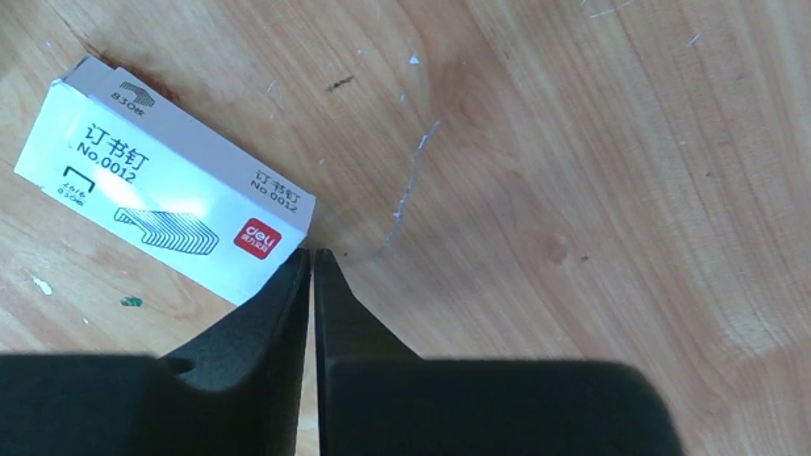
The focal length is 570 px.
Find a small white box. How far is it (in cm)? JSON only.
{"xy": [124, 158], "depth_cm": 11.9}
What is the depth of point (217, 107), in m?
0.132
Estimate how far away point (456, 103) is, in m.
0.129
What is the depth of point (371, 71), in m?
0.127
